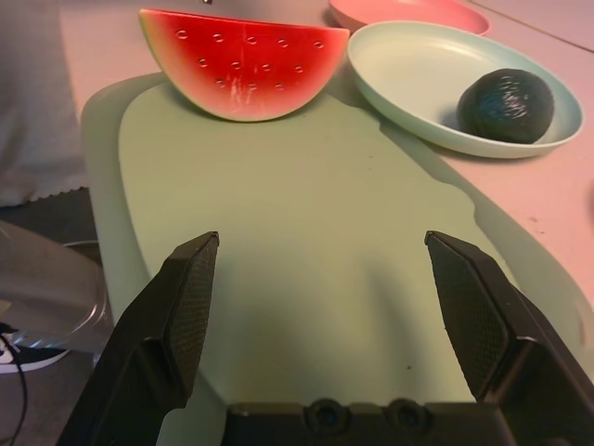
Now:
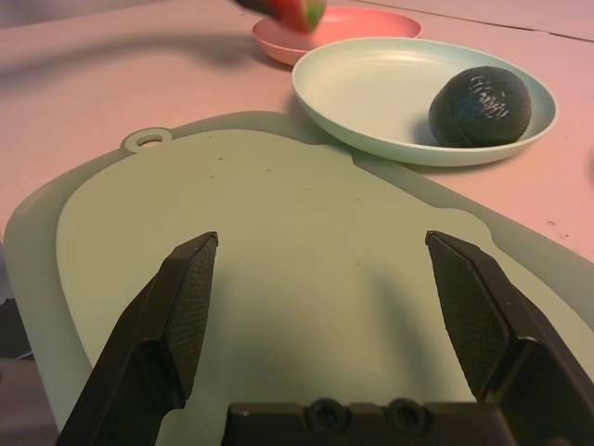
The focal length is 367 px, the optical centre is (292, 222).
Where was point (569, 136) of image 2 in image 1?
[587, 156]
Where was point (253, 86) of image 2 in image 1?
hidden
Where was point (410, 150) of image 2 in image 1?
[433, 129]
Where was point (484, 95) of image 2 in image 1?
[508, 93]
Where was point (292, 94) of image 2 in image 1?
[345, 58]
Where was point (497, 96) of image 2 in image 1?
[519, 97]
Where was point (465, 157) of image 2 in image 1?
[477, 145]
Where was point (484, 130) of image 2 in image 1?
[500, 125]
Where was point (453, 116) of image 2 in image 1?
[477, 107]
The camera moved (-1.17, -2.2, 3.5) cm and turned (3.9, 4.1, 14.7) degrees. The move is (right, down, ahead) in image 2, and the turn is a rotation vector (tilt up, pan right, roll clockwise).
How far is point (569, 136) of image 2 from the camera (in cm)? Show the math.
Match in image 1: (587, 156)
Lens distortion: small
Without the rotation = (587, 156) rotated by (-3.9, -4.1, -14.7) degrees = (521, 119)
Shift in x = 521 − 569 = -48 px
Pixels from centre = 521 − 292 = 229 px
Depth = (focal length × move right − pixels from centre × move ahead) ÷ shift = (367 × (-1.17) − 229 × 3.5) ÷ (-48) = (-429.39 − 801.5) ÷ (-48) = -1230.89 ÷ (-48) = 25.6 cm
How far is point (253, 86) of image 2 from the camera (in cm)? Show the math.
Match in image 1: hidden, so can't triangulate
Depth ≈ 33.1 cm
